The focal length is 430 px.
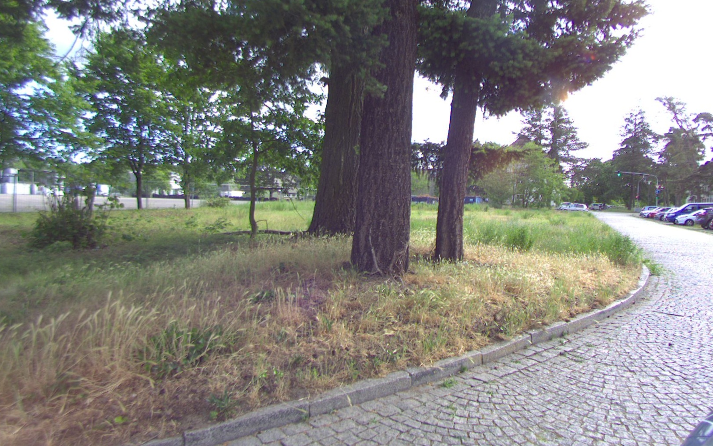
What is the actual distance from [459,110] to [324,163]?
300 cm

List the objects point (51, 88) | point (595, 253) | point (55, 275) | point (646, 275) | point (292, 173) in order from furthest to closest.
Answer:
point (51, 88) > point (292, 173) > point (595, 253) > point (646, 275) > point (55, 275)

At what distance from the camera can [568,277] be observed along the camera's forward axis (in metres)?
6.74

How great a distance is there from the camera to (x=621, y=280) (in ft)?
24.7

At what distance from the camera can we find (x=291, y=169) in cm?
1137

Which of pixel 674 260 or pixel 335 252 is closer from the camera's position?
pixel 335 252

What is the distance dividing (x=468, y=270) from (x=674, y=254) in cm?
1071

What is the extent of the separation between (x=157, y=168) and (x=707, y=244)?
1064 inches

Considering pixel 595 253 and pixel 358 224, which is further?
pixel 595 253

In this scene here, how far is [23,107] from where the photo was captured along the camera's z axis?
17938mm

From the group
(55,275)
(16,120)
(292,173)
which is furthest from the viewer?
(16,120)

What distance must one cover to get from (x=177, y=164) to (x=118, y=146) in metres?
3.47

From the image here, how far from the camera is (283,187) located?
10.4 m

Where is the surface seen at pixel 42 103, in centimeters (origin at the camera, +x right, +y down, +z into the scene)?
(-1227, -453, 1717)

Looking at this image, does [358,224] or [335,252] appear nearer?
[358,224]

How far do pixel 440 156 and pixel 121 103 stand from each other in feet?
66.9

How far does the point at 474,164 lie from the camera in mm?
8441

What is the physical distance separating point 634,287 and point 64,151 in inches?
847

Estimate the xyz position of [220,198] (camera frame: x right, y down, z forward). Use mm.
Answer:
(-9176, -1605, 29641)

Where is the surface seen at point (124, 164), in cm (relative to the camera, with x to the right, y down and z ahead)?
(-1272, -309, 2404)

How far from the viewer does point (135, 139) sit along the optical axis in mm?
22692

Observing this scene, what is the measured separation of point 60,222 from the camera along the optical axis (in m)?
9.05

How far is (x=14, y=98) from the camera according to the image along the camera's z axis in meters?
18.0
